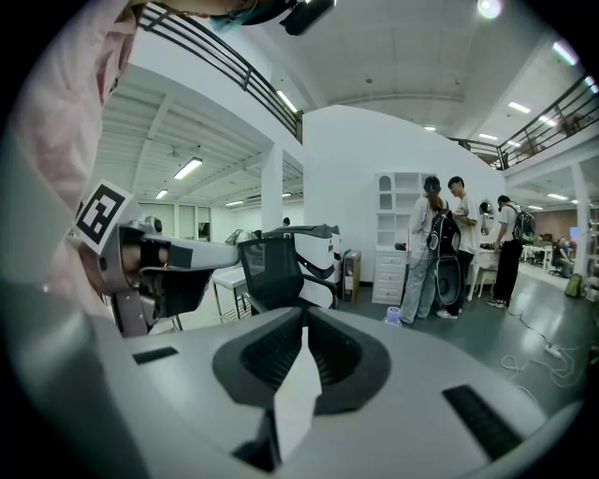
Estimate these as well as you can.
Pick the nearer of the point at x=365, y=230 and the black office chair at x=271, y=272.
black office chair at x=271, y=272
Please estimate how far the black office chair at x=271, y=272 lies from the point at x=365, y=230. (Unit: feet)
5.7
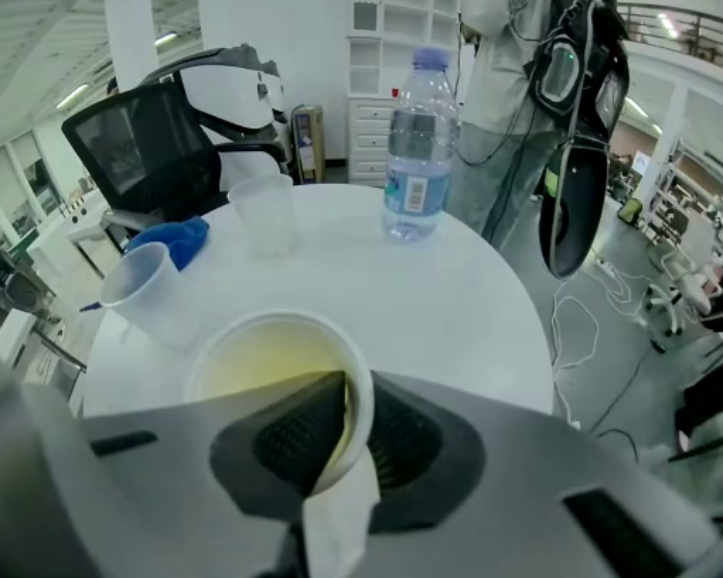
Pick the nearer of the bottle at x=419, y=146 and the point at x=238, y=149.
bottle at x=419, y=146
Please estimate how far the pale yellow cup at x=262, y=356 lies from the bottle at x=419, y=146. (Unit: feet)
0.7
